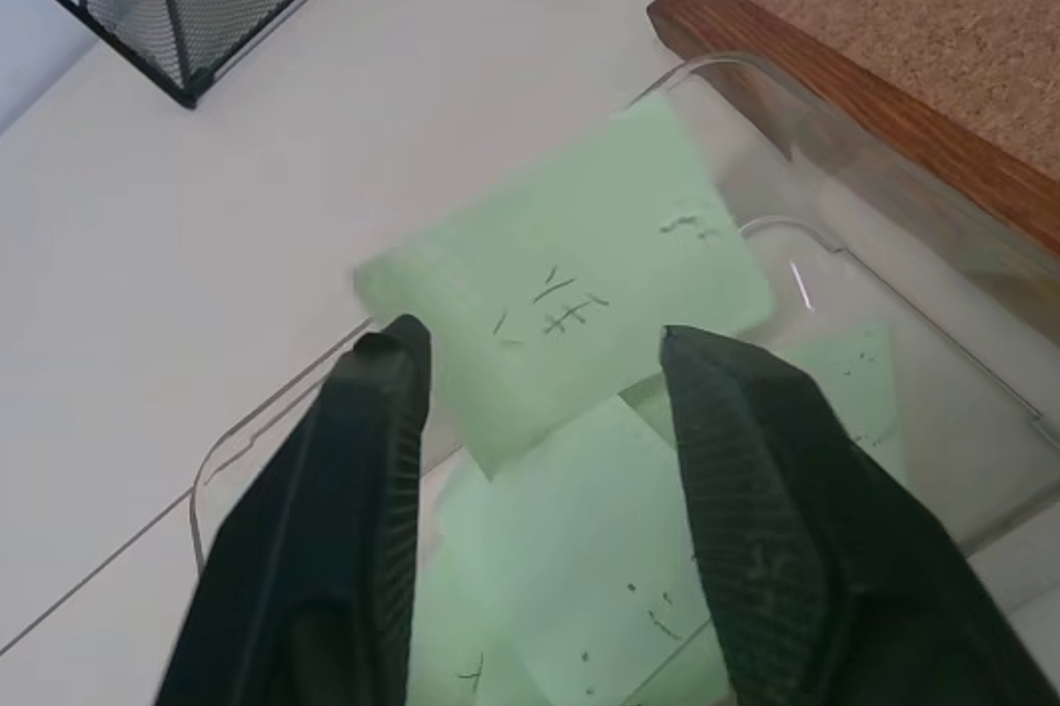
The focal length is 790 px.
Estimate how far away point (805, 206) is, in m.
0.18
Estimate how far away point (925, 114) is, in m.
0.17
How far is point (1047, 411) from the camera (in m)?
0.14
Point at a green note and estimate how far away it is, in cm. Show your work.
Pixel: (545, 290)
Edge pixels: (507, 187), (625, 385)
Size in the image = √((625 - 507)² + (385 - 187)²) = 230 px
True size ≈ 5.2 cm
Distance from the camera = focal length × true size / size in the image = 790 × 5.2 / 230 = 17.9 cm
